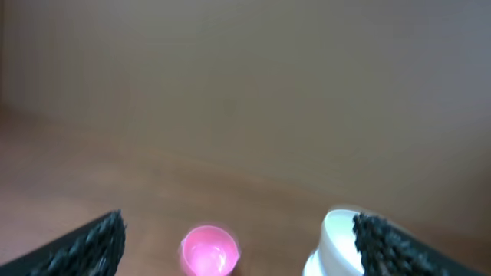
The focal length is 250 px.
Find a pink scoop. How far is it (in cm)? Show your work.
Pixel: (210, 254)
Opposite edges: (180, 250), (238, 250)
Apparent size = 238 - 180 = 58 px
Actual size ~ 7.8 cm
Distance from the camera = focal length * actual size / apparent size = 250 * 7.8 / 58 = 33.6 cm
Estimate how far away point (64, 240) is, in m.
0.069
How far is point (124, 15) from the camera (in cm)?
53.3
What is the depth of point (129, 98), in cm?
59.6
